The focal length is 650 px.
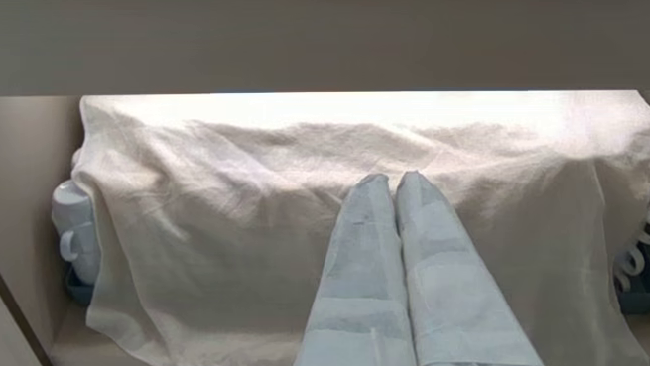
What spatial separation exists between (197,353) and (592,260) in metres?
0.509

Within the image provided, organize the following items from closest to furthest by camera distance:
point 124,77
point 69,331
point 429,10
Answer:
point 429,10
point 124,77
point 69,331

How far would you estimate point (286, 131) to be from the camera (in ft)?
2.748

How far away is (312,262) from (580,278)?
1.081 feet

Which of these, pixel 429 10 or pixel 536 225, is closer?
pixel 429 10

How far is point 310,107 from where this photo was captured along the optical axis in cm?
83.8

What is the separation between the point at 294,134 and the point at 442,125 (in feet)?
0.624

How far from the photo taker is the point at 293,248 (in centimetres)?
81.4

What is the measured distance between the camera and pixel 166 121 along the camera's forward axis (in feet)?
2.780

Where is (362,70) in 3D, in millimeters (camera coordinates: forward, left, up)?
(541, -32, 92)

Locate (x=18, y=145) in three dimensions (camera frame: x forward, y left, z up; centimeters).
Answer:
(76.4, 35.8, 4.3)

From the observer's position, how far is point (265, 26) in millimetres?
517

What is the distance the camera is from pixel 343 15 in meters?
0.509

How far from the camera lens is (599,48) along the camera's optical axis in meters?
0.516

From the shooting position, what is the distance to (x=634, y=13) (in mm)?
495

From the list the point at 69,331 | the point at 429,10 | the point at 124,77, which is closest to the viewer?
the point at 429,10

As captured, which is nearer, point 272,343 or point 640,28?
point 640,28

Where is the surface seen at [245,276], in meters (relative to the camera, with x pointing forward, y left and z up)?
(0.833, 0.102, -0.122)

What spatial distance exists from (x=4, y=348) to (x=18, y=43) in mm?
441

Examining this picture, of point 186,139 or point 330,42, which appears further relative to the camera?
point 186,139

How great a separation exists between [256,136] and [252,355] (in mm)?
283

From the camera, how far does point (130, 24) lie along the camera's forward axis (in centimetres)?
52.3

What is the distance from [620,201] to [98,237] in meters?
0.644
